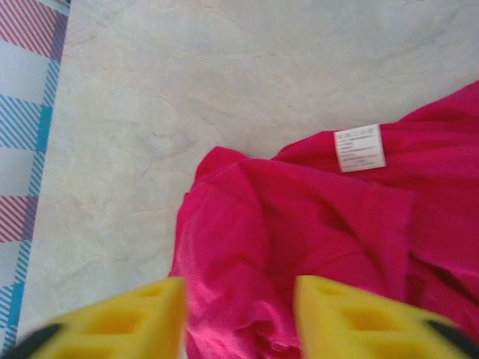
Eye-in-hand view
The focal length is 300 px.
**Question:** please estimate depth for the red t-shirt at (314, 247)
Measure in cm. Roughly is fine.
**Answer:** About 18 centimeters.

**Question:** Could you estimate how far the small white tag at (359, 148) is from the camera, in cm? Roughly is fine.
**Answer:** About 21 centimeters.

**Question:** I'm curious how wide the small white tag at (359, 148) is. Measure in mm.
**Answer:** About 31 millimeters.

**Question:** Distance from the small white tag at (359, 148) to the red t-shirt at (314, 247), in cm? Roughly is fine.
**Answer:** About 8 centimeters.

